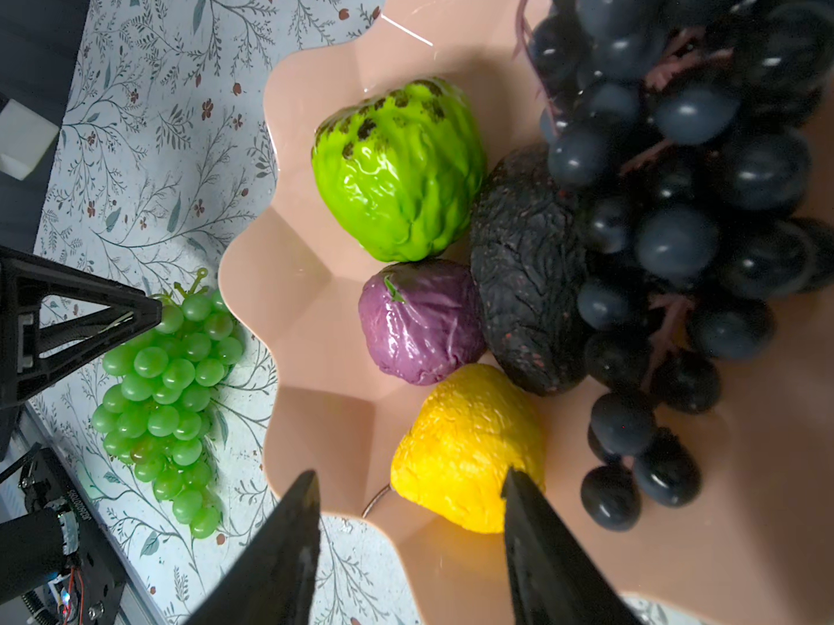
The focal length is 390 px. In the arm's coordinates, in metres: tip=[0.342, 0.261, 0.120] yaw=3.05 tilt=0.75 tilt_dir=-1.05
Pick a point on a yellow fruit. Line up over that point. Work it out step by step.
Yellow fruit: at (462, 444)
Where the gripper would land: (475, 451)
Offset right in the picture ≈ -0.004 m
Offset up in the picture ≈ 0.002 m
Picture right, in the arm's axes = (cos(yaw), sin(yaw)) = (cos(3.05), sin(3.05)) = (-0.996, 0.091)
Picture up, in the arm's axes = (-sin(yaw), cos(yaw)) = (-0.091, -0.996)
Move = offset right · picture right + offset up · picture up = -0.004 · (-0.996, 0.091) + 0.002 · (-0.091, -0.996) = (0.004, -0.002) m
Goal = tip + move = (0.342, 0.261) + (0.004, -0.002) = (0.346, 0.259) m
Length of the move = √(0.004² + (-0.002)²) = 0.004 m
Lined up before moving (within 0.02 m)? 0.004 < 0.02, so yes
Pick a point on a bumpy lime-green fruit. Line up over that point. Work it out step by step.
Bumpy lime-green fruit: at (399, 173)
Where the gripper would land: (475, 451)
Offset right in the picture ≈ -0.023 m
Offset up in the picture ≈ 0.089 m
Picture right, in the arm's axes = (cos(yaw), sin(yaw)) = (cos(3.05), sin(3.05)) = (-0.996, 0.091)
Picture up, in the arm's axes = (-sin(yaw), cos(yaw)) = (-0.091, -0.996)
Move = offset right · picture right + offset up · picture up = -0.023 · (-0.996, 0.091) + 0.089 · (-0.091, -0.996) = (0.015, -0.091) m
Goal = tip + move = (0.342, 0.261) + (0.015, -0.091) = (0.357, 0.170) m
Length of the move = √(0.015² + (-0.091)²) = 0.092 m
Lined up before moving (within 0.02 m)? 0.092 ≥ 0.02, so no
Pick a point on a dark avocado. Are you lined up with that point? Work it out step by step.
Dark avocado: at (522, 269)
Where the gripper would land: (475, 451)
Offset right in the picture ≈ 0.015 m
Offset up in the picture ≈ 0.057 m
Picture right, in the arm's axes = (cos(yaw), sin(yaw)) = (cos(3.05), sin(3.05)) = (-0.996, 0.091)
Picture up, in the arm's axes = (-sin(yaw), cos(yaw)) = (-0.091, -0.996)
Move = offset right · picture right + offset up · picture up = 0.015 · (-0.996, 0.091) + 0.057 · (-0.091, -0.996) = (-0.020, -0.055) m
Goal = tip + move = (0.342, 0.261) + (-0.020, -0.055) = (0.322, 0.206) m
Length of the move = √((-0.020)² + (-0.055)²) = 0.059 m
Lined up (within 0.02 m)? 0.059 ≥ 0.02, so no
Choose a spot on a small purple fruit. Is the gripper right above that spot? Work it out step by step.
Small purple fruit: at (419, 323)
Where the gripper would land: (475, 451)
Offset right in the picture ≈ -0.027 m
Offset up in the picture ≈ 0.039 m
Picture right, in the arm's axes = (cos(yaw), sin(yaw)) = (cos(3.05), sin(3.05)) = (-0.996, 0.091)
Picture up, in the arm's axes = (-sin(yaw), cos(yaw)) = (-0.091, -0.996)
Move = offset right · picture right + offset up · picture up = -0.027 · (-0.996, 0.091) + 0.039 · (-0.091, -0.996) = (0.023, -0.041) m
Goal = tip + move = (0.342, 0.261) + (0.023, -0.041) = (0.365, 0.220) m
Length of the move = √(0.023² + (-0.041)²) = 0.047 m
Lined up (within 0.02 m)? 0.047 ≥ 0.02, so no
